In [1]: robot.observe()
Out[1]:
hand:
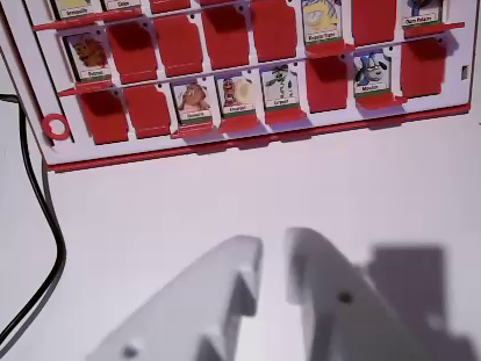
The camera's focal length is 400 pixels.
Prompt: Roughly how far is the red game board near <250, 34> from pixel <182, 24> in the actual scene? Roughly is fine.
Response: 4 centimeters

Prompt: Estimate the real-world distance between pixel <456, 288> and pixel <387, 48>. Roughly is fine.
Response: 16 centimeters

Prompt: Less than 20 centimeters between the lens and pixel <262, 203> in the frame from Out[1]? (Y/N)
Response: N

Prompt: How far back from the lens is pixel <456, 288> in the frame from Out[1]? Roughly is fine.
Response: 25 centimeters

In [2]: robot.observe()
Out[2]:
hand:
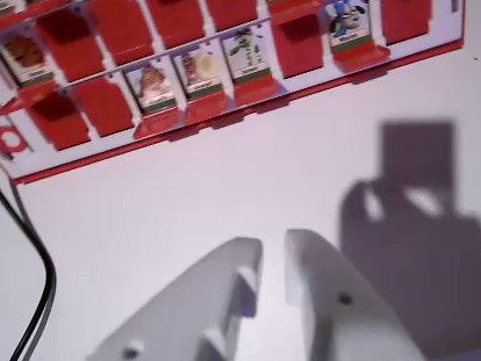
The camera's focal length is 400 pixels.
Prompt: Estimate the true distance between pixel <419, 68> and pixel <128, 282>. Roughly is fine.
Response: 24 centimeters

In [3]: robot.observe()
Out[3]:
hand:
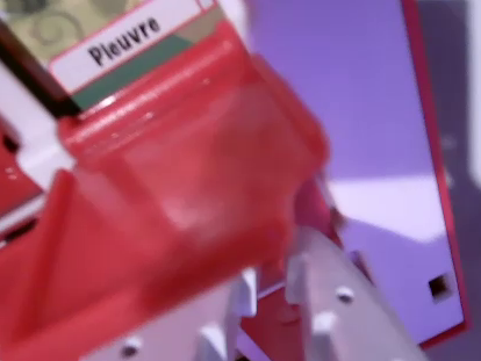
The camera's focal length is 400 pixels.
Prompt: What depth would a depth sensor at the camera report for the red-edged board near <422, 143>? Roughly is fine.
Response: 7 centimeters

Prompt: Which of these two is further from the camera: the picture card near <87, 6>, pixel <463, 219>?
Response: pixel <463, 219>

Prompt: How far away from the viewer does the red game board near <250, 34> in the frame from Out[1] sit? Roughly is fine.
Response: 27 centimeters

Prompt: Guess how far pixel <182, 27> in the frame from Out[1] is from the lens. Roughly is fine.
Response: 26 centimeters

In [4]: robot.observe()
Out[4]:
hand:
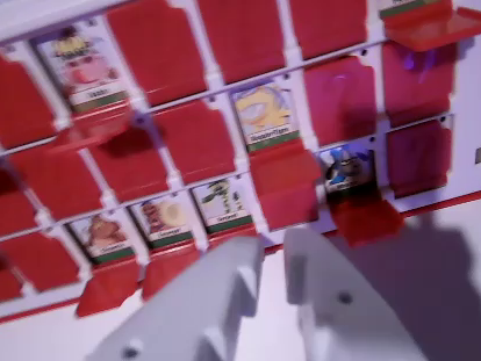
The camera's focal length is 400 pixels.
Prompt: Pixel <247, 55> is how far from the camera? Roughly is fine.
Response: 15 centimeters

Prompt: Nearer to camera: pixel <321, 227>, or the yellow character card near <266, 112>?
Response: the yellow character card near <266, 112>

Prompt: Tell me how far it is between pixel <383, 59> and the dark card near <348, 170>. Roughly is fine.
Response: 5 centimeters

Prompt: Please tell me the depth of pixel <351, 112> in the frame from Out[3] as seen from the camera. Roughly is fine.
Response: 6 centimeters

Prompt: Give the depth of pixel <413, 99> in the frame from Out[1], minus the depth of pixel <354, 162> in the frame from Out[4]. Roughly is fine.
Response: 9 centimeters

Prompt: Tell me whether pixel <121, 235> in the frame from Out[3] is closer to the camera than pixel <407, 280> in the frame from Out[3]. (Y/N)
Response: Y

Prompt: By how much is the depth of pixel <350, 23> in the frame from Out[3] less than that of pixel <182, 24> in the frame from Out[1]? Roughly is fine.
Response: 21 centimeters

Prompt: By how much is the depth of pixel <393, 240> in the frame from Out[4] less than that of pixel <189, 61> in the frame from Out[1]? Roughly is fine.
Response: 6 centimeters

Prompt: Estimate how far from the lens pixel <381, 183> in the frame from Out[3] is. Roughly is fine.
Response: 7 centimeters

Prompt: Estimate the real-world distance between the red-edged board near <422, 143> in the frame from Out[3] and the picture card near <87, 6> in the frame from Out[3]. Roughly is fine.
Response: 5 centimeters

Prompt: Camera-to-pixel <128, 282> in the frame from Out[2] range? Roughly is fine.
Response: 27 centimeters

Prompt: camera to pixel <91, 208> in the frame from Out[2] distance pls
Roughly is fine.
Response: 28 centimeters

